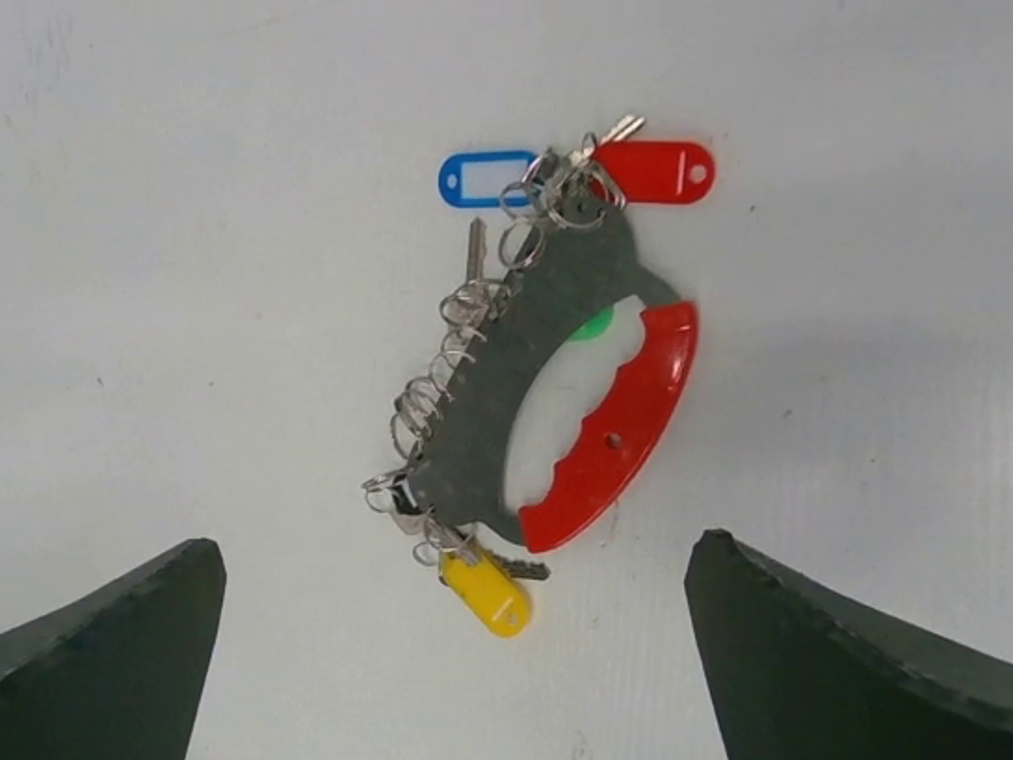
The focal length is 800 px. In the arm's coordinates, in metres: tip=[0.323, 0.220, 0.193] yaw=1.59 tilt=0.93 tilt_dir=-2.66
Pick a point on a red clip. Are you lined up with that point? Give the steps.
Red clip: at (664, 171)
Spot straight below the gripper: (705, 466)
Offset right in the picture ≈ -0.015 m
Offset up in the picture ≈ 0.107 m
Picture right, in the arm's axes = (cos(yaw), sin(yaw)) = (cos(1.59), sin(1.59)) = (-0.019, 1.000)
Picture up, in the arm's axes = (-sin(yaw), cos(yaw)) = (-1.000, -0.019)
Move = offset right · picture right + offset up · picture up = -0.015 · (-0.019, 1.000) + 0.107 · (-1.000, -0.019) = (-0.107, -0.017) m
Goal = tip + move = (0.323, 0.220) + (-0.107, -0.017) = (0.216, 0.203) m
Length of the move = √((-0.107)² + (-0.017)²) = 0.108 m
Lined up (within 0.02 m)? 0.108 ≥ 0.02, so no
